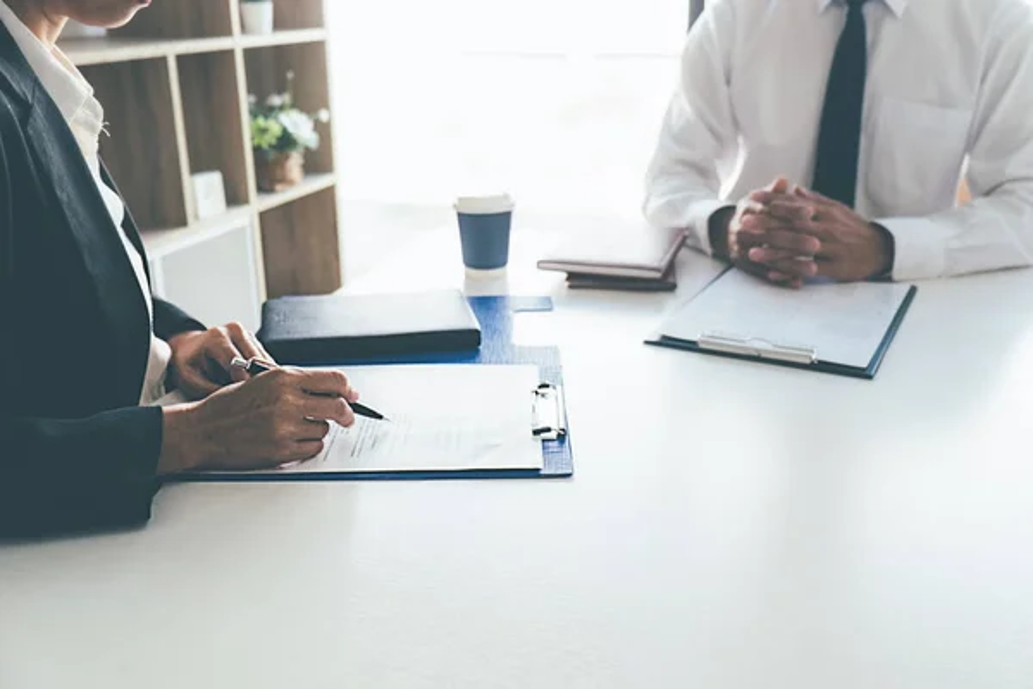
The distance separating the metal clip of clipboard at 758,348 and the brown notebook at 618,255 is roughly 0.25 m.
From the viewpoint of this photo, the black pen at 265,367 is 1.18 m away.
The clipboard at 488,352 lies at roughly 1.30 m from the camera.
The scene depth at the white document on clipboard at 439,421 is 1.16 m.
As the crow flies, the disposable coffee cup at 484,233 to the black pen at 265,367 is 0.39 m.
